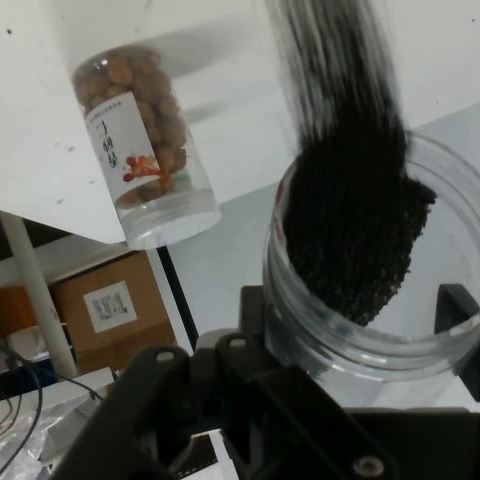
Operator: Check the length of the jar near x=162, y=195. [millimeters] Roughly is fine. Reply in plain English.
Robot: Physically, the jar near x=162, y=195 is about 129 millimetres in length.
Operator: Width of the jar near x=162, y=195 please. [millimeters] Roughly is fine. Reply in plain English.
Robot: The width across the jar near x=162, y=195 works out to 60 millimetres.
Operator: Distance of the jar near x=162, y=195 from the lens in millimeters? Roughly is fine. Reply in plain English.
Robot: The depth of the jar near x=162, y=195 is 370 millimetres.
